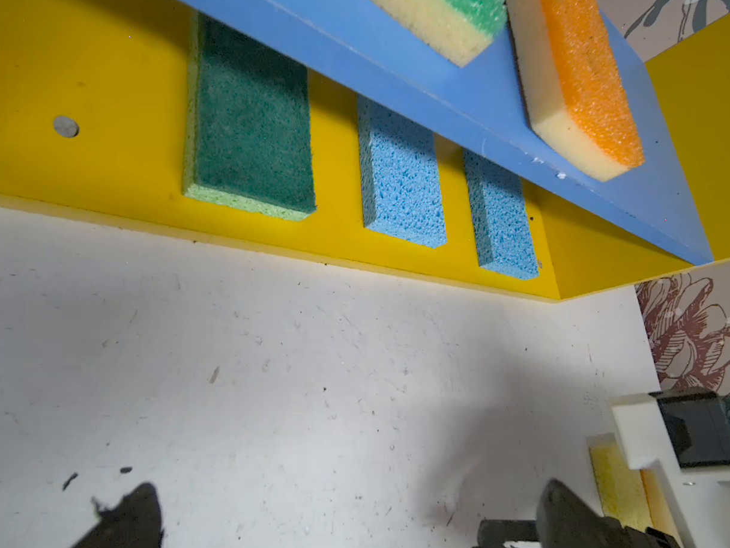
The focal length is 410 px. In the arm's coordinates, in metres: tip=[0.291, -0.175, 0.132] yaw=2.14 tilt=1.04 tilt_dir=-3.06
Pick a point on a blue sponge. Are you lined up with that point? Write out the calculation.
Blue sponge: pixel (395, 145)
Going straight down, the gripper lands at: (174, 479)
Gap right in the picture ≈ 0.122 m
Gap up in the picture ≈ 0.211 m
Picture right, in the arm's axes = (cos(yaw), sin(yaw)) = (cos(2.14), sin(2.14)) = (-0.539, 0.842)
Picture up, in the arm's axes = (-sin(yaw), cos(yaw)) = (-0.842, -0.539)
Move = gap right × picture right + gap up × picture up = 0.122 × (-0.539, 0.842) + 0.211 × (-0.842, -0.539) = (-0.243, -0.011) m
Target = tip + move = (0.291, -0.175) + (-0.243, -0.011) = (0.048, -0.186) m
Distance to move = √((-0.243)² + (-0.011)²) = 0.243 m
Lined up (within 0.02 m)? 0.243 ≥ 0.02, so no
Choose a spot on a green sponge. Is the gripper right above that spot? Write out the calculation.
Green sponge: pixel (248, 122)
Going straight down, the gripper lands at: (174, 479)
Gap right in the picture ≈ 0.002 m
Gap up in the picture ≈ 0.166 m
Picture right, in the arm's axes = (cos(yaw), sin(yaw)) = (cos(2.14), sin(2.14)) = (-0.539, 0.842)
Picture up, in the arm's axes = (-sin(yaw), cos(yaw)) = (-0.842, -0.539)
Move = gap right × picture right + gap up × picture up = 0.002 × (-0.539, 0.842) + 0.166 × (-0.842, -0.539) = (-0.141, -0.088) m
Target = tip + move = (0.291, -0.175) + (-0.141, -0.088) = (0.150, -0.263) m
Distance to move = √((-0.141)² + (-0.088)²) = 0.166 m
Lined up (within 0.02 m)? 0.166 ≥ 0.02, so no
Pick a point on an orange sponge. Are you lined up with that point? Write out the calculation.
Orange sponge: pixel (568, 70)
Going straight down, the gripper lands at: (174, 479)
Gap right in the picture ≈ 0.082 m
Gap up in the picture ≈ 0.142 m
Picture right, in the arm's axes = (cos(yaw), sin(yaw)) = (cos(2.14), sin(2.14)) = (-0.539, 0.842)
Picture up, in the arm's axes = (-sin(yaw), cos(yaw)) = (-0.842, -0.539)
Move = gap right × picture right + gap up × picture up = 0.082 × (-0.539, 0.842) + 0.142 × (-0.842, -0.539) = (-0.164, -0.007) m
Target = tip + move = (0.291, -0.175) + (-0.164, -0.007) = (0.127, -0.182) m
Distance to move = √((-0.164)² + (-0.007)²) = 0.164 m
Lined up (within 0.02 m)? 0.164 ≥ 0.02, so no
